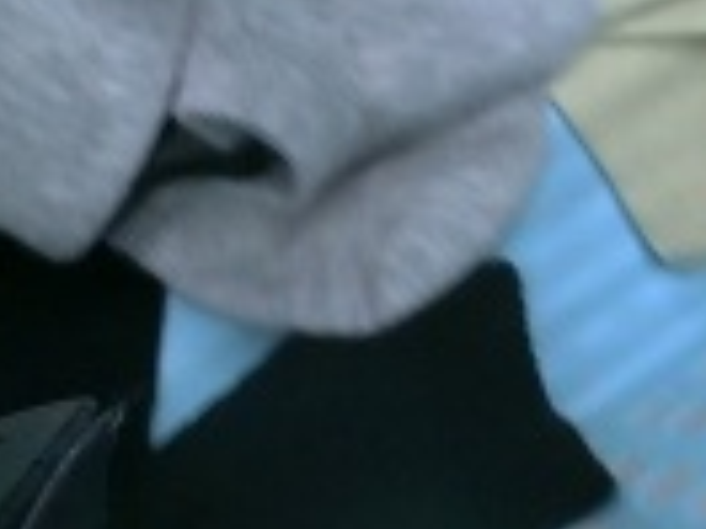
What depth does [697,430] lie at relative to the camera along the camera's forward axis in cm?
17.5

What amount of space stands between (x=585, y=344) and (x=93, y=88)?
0.342 feet

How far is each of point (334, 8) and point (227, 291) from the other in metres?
0.047

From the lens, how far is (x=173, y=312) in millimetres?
202

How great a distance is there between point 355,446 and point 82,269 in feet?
0.178

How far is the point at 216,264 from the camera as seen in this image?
0.618 ft

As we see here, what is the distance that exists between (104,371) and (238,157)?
44 millimetres

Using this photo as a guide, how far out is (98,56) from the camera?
158mm

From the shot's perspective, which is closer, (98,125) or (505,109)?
(98,125)

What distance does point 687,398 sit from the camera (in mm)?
191

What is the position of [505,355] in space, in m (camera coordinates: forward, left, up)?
(0.201, -0.027, -0.016)

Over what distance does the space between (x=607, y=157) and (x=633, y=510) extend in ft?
0.264

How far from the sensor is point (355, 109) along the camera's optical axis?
0.182 metres

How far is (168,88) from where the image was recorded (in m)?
0.160

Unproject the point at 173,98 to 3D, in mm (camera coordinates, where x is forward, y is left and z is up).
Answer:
(161, 24, 22)

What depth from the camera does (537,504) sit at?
0.168 meters

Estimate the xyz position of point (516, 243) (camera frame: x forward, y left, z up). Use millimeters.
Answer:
(215, -30, 4)

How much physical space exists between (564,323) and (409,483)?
0.161 feet

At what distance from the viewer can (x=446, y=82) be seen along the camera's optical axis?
0.191 meters
